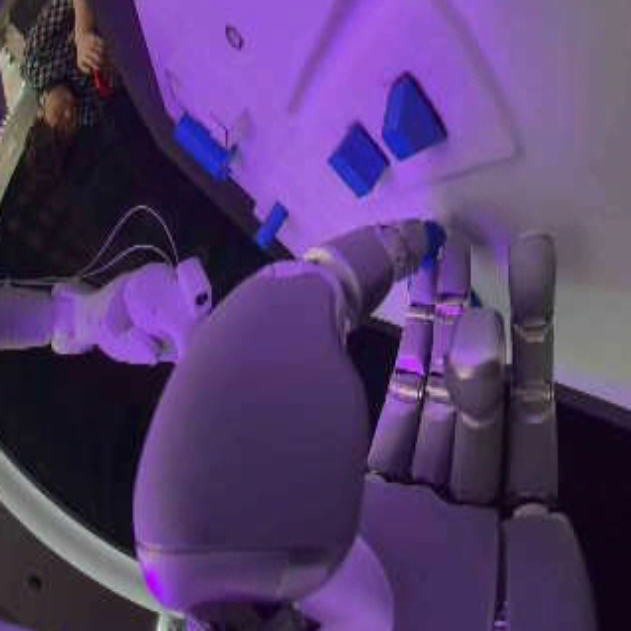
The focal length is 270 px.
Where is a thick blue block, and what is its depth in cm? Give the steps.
Location: (412, 125)
Edge pixels: (390, 95), (424, 148)
Size in the image = √((424 - 390)² + (148 - 95)²) = 63 px
Actual size ≈ 1.9 cm
Depth = focal length × actual size / size in the image = 270 × 1.9 / 63 = 8.1 cm
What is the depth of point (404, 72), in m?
0.074
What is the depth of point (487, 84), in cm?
6.2
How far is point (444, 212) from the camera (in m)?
0.123
